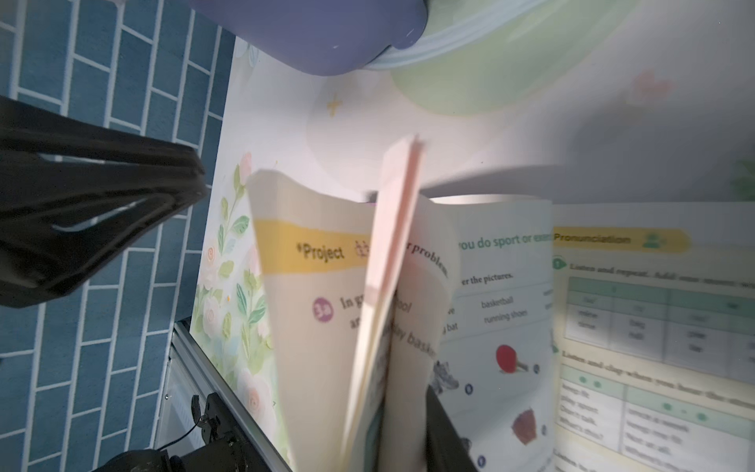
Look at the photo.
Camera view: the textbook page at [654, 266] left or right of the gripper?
right
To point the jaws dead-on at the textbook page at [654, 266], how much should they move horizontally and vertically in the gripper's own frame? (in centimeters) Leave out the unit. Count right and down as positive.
(13, -2)
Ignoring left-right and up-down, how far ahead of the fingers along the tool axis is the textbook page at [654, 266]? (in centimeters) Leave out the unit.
5
